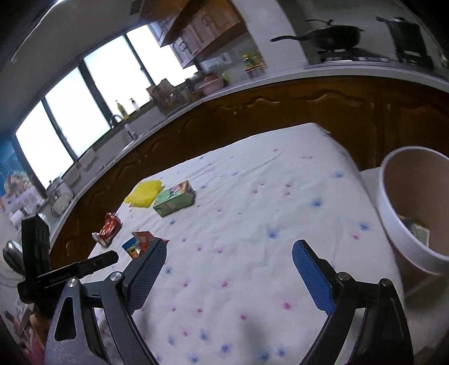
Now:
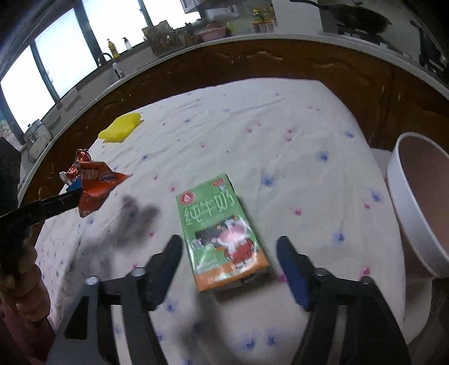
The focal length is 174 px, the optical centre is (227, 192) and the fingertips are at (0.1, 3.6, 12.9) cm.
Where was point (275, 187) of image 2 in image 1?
[278, 238]
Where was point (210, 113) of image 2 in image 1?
[222, 177]
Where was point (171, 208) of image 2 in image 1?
[199, 264]
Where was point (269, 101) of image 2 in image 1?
[270, 158]
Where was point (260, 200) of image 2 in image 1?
[267, 250]
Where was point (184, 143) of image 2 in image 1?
[203, 208]
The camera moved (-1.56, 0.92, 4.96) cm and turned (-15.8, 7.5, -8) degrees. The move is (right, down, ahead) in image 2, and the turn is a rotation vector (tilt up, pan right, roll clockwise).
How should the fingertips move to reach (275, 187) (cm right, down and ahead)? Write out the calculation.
Same point in image 1: (278, 238)
Lens distortion: too large to triangulate
Depth by eye ≈ 16.0 cm
Right of the camera = (x - centre x) · depth / focal length = (275 - 227) · 16.0 / 174 = 4.4 cm
Down from the camera = (y - centre y) · depth / focal length = (187 - 192) · 16.0 / 174 = -0.5 cm
Offset = (right, down, depth) - fingertips = (4.4, -0.5, 16.0) - (0.1, 3.6, 12.9) = (4.3, -4.1, 3.1) cm
If I closed now, would that point be between the fingertips? no
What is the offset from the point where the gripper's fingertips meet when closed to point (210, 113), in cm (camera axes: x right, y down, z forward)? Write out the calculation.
Same point in image 1: (222, 177)
Lens distortion: too large to triangulate
Depth by eye ≈ 28.6 cm
Right of the camera ≈ -3.1 cm
Down from the camera ≈ -14.3 cm
Offset = (right, down, depth) - fingertips = (-3.1, -14.3, 28.6) - (0.1, 3.6, 12.9) = (-3.2, -17.9, 15.7) cm
If I closed now, would that point be between the fingertips? no
